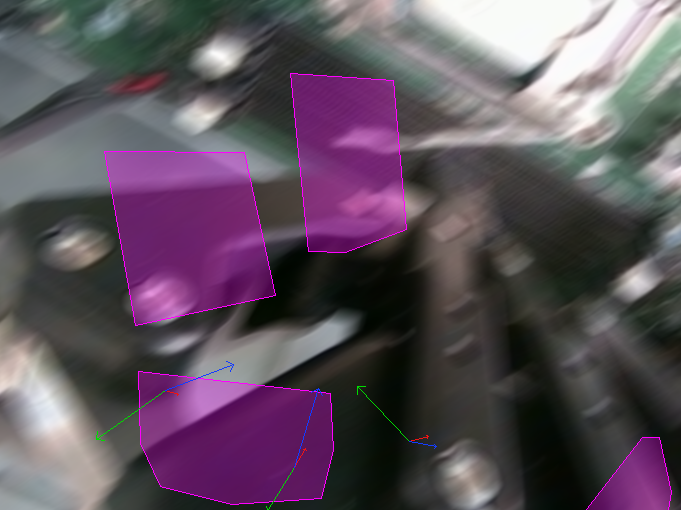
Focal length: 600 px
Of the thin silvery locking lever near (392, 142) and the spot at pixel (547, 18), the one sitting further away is the thin silvery locking lever near (392, 142).
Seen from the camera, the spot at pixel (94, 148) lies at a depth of 0.178 meters.
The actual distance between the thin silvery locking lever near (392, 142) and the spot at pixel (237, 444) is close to 0.135 meters.
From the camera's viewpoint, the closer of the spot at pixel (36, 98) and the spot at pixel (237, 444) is the spot at pixel (237, 444).
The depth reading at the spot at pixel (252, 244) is 0.094 meters.
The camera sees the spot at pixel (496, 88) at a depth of 0.162 meters.
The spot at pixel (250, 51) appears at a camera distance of 0.167 meters.
